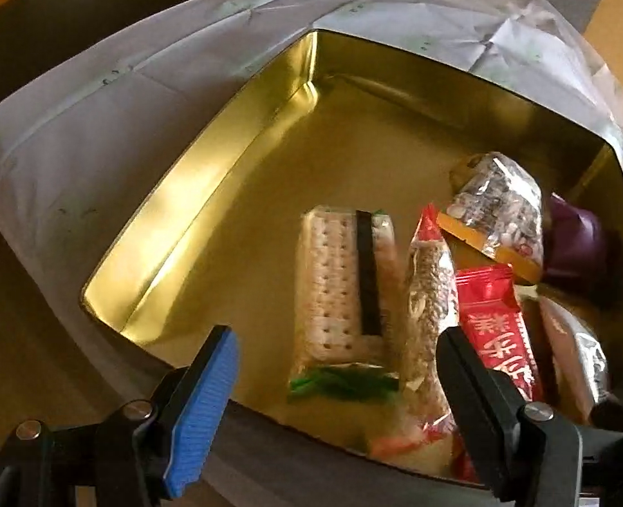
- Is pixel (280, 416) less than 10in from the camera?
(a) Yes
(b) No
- (a) Yes
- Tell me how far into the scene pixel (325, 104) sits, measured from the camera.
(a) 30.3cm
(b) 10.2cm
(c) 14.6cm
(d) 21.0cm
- (a) 30.3cm
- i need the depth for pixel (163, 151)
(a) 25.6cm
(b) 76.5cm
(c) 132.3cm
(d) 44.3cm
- (a) 25.6cm
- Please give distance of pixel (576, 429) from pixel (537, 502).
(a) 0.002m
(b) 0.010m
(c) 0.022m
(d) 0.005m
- (c) 0.022m
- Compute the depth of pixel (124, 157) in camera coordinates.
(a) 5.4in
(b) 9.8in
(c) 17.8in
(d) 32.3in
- (b) 9.8in
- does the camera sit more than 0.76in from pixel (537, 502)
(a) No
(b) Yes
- (b) Yes
